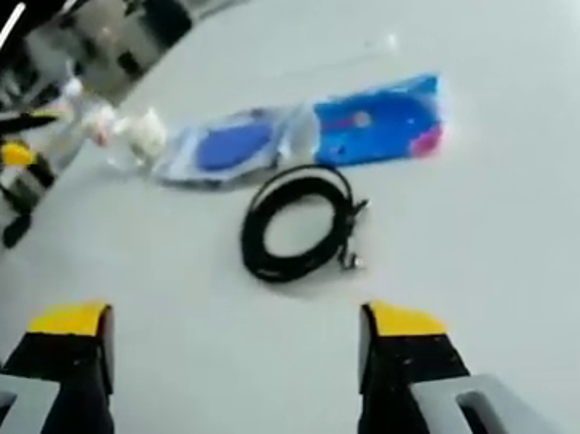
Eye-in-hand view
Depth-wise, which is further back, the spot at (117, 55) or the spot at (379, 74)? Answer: the spot at (117, 55)
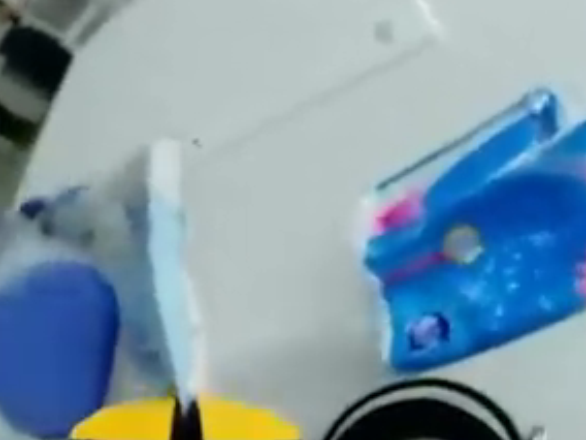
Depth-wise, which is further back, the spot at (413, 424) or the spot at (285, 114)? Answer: the spot at (285, 114)
